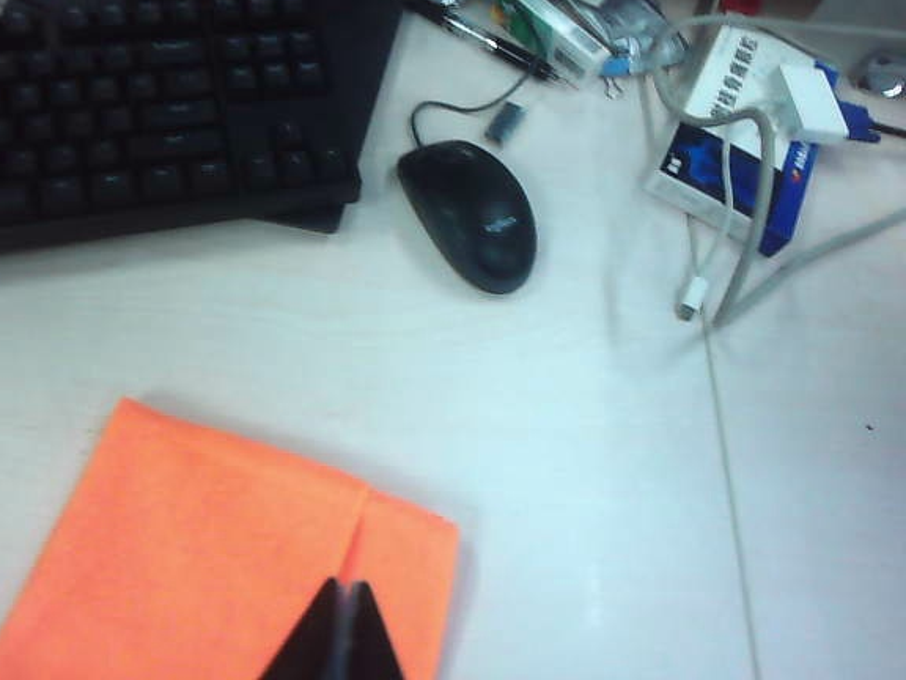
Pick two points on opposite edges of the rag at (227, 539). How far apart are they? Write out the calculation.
Physical span ≈ 17.9 cm
Edges: (49, 539), (456, 539)
Span in pixels = 456 − 49 = 407 px
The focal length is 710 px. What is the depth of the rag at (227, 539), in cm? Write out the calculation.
Depth = focal length × physical span / span in pixels = 710 × 17.9 / 407 = 31.2 cm
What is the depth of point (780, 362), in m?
0.440
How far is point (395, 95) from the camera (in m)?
0.486
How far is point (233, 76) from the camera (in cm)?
40.1
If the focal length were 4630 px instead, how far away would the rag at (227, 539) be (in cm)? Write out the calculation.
Depth = focal length × physical span / span in pixels = 4630 × 17.9 / 407 = 203.6 cm
